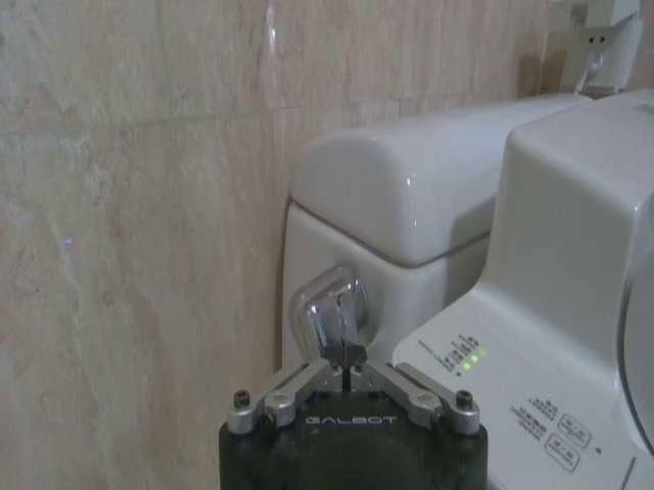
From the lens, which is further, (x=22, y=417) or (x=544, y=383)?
(x=22, y=417)

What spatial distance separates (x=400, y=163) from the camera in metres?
0.237

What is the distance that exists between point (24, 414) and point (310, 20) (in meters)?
0.339

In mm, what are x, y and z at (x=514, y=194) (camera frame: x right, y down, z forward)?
(110, -26, 198)

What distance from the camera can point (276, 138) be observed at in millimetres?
330

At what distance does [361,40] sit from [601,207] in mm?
285

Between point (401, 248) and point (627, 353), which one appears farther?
point (401, 248)

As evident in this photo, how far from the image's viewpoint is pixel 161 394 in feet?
0.986

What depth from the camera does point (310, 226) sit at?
1.011ft

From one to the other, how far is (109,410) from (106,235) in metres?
0.110

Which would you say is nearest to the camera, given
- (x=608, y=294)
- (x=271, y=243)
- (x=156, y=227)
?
(x=608, y=294)

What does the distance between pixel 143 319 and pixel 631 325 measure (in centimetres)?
32.7

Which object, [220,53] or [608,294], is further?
[220,53]

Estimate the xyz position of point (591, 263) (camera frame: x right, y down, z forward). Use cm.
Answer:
(13.5, 0.4, 17.1)

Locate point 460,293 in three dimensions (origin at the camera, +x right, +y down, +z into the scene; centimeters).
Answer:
(10.9, 2.6, 27.9)

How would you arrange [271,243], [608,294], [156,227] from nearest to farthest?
[608,294], [156,227], [271,243]

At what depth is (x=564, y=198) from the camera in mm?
176

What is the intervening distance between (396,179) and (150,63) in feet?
0.642

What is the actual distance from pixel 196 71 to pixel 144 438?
0.242 metres

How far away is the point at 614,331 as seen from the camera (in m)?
0.170

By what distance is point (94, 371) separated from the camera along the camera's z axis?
26.4 centimetres

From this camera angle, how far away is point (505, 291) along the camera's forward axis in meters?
0.212

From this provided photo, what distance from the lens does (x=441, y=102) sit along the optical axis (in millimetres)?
494
